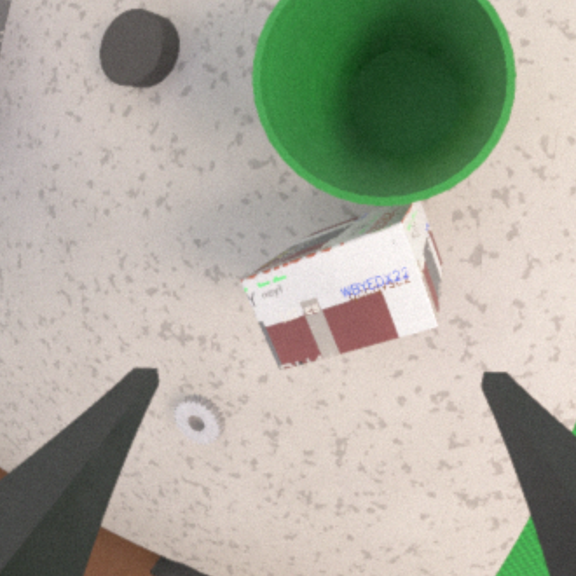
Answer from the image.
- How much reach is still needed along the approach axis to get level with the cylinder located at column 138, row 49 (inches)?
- 6.5 inches
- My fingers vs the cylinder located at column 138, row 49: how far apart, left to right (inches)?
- 4.3 inches to the left
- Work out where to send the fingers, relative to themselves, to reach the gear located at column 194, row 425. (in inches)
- 3.7 inches to the left, then 5.7 inches down, then 6.3 inches forward
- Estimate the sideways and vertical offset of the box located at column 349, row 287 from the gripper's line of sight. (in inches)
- 0.4 inches to the right, then 0.4 inches up
